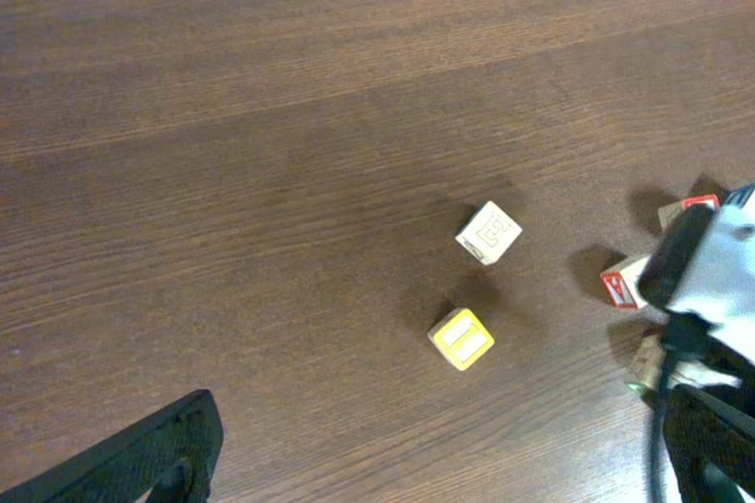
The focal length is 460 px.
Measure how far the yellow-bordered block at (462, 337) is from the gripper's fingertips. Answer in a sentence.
It's 19.9 centimetres.
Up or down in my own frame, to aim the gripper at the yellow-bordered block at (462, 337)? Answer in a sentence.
Shift down.
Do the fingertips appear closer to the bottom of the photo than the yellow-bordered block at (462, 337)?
Yes.
